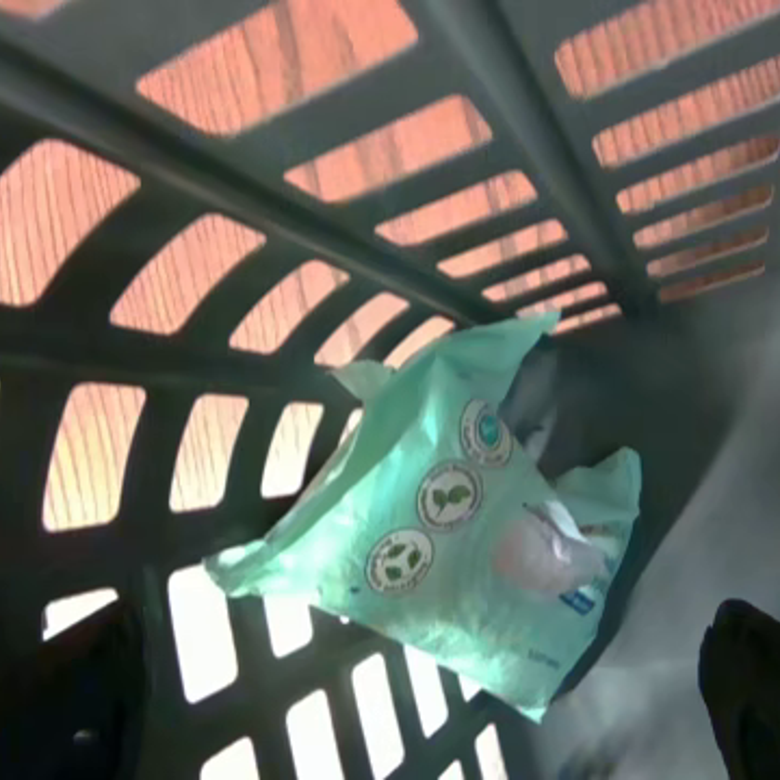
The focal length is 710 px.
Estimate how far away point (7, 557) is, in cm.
8.6
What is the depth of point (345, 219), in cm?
9.7
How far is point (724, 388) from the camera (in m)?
0.196
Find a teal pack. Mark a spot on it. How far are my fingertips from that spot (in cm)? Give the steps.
Where the fingertips would meet: at (417, 639), depth: about 9.5 cm
Teal pack: at (430, 542), depth: about 13.0 cm
Forward = object depth - fingertip depth = 13.0 - 9.5 = 3.5 cm
Right of the fingertips: about 0.2 cm
Down from the fingertips: about -0.6 cm
Distance = sqrt(forward^2 + right^2 + down^2) = sqrt(3.5^2 + 0.2^2 + (-0.6)^2) = 3.6 cm
